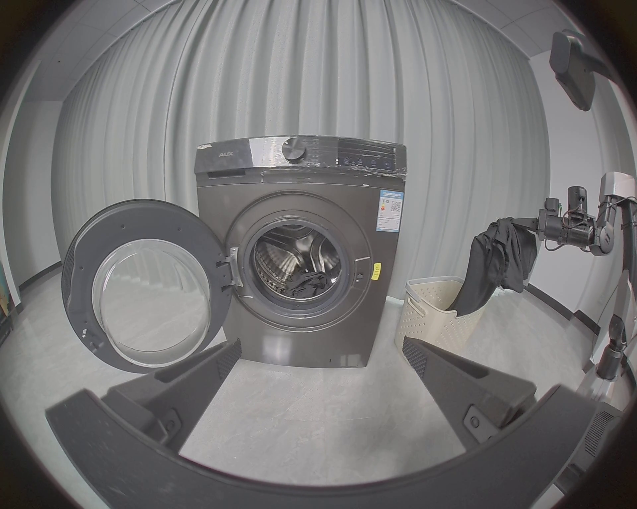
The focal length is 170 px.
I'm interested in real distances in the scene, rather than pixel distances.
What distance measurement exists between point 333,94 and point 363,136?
305 mm

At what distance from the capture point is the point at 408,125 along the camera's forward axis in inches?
32.28

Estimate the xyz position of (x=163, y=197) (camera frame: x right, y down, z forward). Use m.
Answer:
(-1.016, -0.371, 0.867)

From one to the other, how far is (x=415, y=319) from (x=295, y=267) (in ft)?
1.875

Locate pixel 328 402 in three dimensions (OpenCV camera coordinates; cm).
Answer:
(3.7, 55.3, 51.3)

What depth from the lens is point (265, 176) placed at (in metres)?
0.410

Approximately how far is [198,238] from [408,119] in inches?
48.25

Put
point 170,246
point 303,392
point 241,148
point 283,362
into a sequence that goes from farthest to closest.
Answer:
point 283,362, point 303,392, point 241,148, point 170,246

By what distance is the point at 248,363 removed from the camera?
0.652 m

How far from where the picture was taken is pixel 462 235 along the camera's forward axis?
998mm

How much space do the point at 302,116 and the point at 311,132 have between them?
0.136m

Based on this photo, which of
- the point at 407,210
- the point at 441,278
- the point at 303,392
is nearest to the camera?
the point at 303,392

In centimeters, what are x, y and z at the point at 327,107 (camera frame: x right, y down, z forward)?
(5.3, -79.8, 76.3)

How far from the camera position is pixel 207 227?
0.406 metres

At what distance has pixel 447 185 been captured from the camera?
886 millimetres

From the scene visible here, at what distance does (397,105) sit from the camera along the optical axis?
2.427ft

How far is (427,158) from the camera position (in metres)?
0.833

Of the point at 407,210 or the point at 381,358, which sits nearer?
the point at 381,358

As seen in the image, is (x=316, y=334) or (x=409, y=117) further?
(x=409, y=117)

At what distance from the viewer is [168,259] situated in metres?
0.325

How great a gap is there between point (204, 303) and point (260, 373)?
46.9cm

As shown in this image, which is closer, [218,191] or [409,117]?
[218,191]

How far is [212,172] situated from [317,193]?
0.978ft
